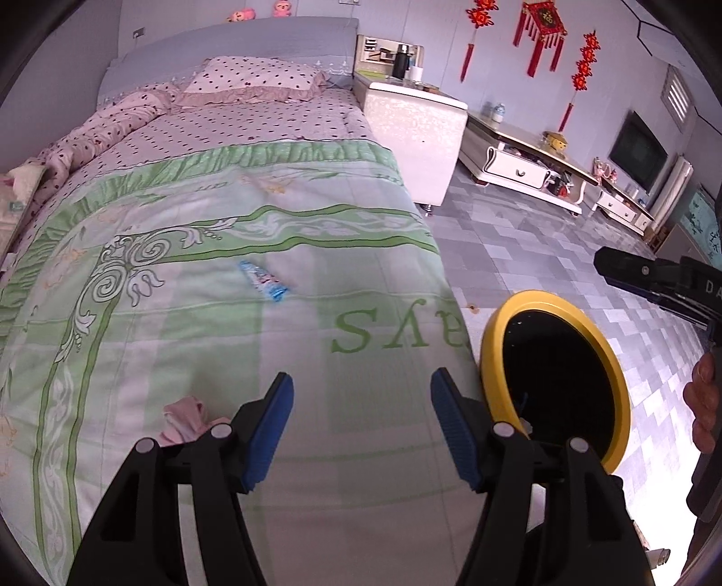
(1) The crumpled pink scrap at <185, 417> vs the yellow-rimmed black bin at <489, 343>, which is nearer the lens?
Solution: The crumpled pink scrap
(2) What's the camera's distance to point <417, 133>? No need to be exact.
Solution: 100 cm
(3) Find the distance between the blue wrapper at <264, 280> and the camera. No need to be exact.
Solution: 31 cm
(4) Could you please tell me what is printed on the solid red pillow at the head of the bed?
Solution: The pillow at the head of the bed isn't solid red; it is pale pink with dark spots.
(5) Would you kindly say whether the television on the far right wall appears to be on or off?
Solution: It appears to be off, as its screen is dark.
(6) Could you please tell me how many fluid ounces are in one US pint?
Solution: 16 US fluid ounces
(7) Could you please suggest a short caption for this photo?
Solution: Gripper above a bed with small litter
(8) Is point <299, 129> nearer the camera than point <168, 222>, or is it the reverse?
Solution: Point <168, 222>
